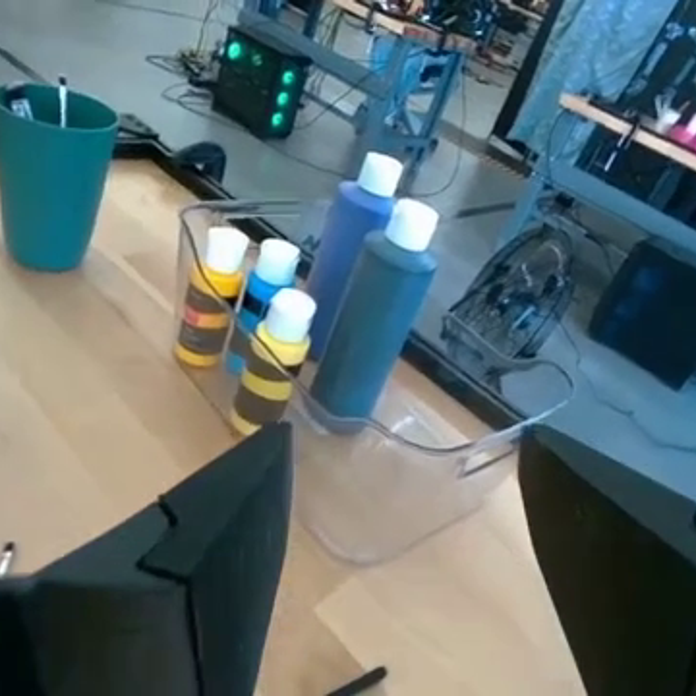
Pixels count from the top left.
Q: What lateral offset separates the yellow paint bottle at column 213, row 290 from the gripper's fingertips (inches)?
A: Should be 4 in left.
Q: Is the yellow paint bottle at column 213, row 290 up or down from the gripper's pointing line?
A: You'd move down.
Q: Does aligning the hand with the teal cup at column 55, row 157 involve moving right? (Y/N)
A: N
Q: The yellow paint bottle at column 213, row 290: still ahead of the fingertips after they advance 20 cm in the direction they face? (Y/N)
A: Y
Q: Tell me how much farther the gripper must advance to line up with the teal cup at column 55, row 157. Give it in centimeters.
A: 36 cm or so.
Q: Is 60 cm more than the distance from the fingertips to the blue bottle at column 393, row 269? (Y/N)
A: Y
